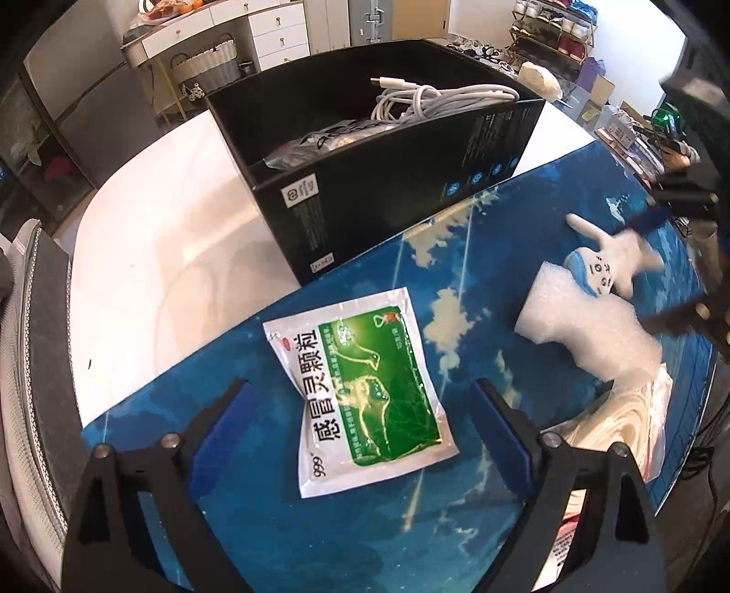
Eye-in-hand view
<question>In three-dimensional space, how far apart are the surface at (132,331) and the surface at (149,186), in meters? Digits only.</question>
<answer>0.141</answer>
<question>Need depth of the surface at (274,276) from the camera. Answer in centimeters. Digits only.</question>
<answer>14.2</answer>
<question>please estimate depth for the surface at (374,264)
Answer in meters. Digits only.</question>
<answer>0.141</answer>
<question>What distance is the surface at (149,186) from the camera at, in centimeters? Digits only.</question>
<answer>18.2</answer>
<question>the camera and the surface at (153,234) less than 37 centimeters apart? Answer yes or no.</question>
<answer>yes</answer>
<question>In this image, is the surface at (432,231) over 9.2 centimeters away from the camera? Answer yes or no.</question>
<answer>yes</answer>
